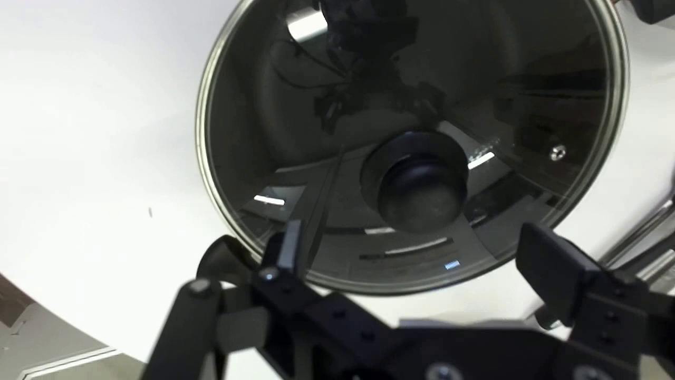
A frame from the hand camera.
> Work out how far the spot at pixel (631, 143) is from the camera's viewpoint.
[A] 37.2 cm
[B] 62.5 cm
[A]
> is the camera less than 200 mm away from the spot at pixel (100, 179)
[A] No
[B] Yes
[A]
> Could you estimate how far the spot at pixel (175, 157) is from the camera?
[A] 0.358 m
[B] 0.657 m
[A]
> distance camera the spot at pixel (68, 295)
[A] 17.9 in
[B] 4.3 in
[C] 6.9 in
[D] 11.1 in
[A]
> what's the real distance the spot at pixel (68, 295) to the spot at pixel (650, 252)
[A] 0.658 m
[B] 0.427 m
[A]
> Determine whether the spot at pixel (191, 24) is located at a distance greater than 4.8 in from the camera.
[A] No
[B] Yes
[B]
